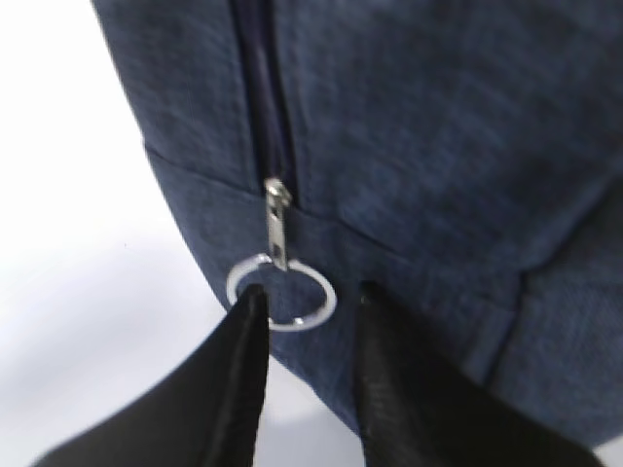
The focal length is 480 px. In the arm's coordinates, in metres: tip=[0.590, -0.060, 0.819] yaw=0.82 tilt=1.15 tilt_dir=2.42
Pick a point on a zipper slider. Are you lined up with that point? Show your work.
Zipper slider: pixel (277, 195)
Where the gripper would land, going straight down: (314, 355)
Gap right in the image ≈ -0.004 m
Gap up in the image ≈ 0.014 m
Image right, in the arm's axes = (cos(yaw), sin(yaw)) = (cos(0.82), sin(0.82)) = (0.682, 0.731)
Image up, in the arm's axes = (-sin(yaw), cos(yaw)) = (-0.731, 0.682)
Move = gap right × image right + gap up × image up = -0.004 × (0.682, 0.731) + 0.014 × (-0.731, 0.682) = (-0.013, 0.007) m
Target = tip + move = (0.590, -0.060) + (-0.013, 0.007) = (0.577, -0.053) m
Distance to move = √((-0.013)² + 0.007²) = 0.015 m
Lined up (within 0.02 m)? 0.015 < 0.02, so yes
